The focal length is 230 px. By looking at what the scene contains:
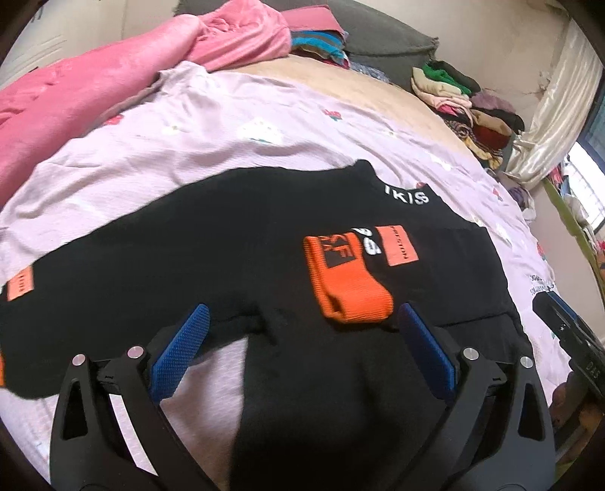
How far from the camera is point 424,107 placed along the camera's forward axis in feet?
3.837

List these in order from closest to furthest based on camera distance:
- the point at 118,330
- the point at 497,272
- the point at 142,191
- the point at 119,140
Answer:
the point at 118,330
the point at 142,191
the point at 119,140
the point at 497,272

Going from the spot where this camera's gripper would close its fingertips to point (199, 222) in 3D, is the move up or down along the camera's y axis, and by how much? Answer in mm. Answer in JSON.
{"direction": "up", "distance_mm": 50}

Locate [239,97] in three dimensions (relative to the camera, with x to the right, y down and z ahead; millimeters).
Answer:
(-121, -278, 378)

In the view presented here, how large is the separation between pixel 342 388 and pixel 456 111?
1.798m

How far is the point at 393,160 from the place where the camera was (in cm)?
39.0

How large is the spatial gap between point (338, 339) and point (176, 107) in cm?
44.3

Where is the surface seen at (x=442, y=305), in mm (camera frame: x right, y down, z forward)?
(145, 66, 202)

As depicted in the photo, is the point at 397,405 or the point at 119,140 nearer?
the point at 397,405

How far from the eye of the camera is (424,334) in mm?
80

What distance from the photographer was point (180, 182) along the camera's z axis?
205 millimetres

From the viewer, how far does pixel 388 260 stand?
222 millimetres

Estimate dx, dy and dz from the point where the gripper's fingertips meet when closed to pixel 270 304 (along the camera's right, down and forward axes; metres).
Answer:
(-0.021, 0.008, 0.021)

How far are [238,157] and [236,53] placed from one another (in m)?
0.675

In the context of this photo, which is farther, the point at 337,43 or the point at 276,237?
the point at 337,43

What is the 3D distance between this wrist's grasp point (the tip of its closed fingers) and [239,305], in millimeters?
45

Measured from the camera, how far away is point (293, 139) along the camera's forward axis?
0.294 m

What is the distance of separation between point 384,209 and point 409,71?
1944 millimetres

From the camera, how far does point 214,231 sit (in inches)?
6.99

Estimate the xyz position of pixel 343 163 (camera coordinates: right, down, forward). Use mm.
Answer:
(57, -106, 304)

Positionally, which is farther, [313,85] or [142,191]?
[313,85]

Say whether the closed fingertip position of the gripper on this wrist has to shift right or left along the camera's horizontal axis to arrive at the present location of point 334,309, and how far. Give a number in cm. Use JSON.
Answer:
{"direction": "right", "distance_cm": 2.5}

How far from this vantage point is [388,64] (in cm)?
137.6

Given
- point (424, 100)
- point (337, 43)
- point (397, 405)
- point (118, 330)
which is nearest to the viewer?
point (118, 330)

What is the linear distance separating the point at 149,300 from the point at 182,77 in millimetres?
496

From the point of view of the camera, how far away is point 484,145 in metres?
1.305

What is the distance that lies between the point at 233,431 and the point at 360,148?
0.420m
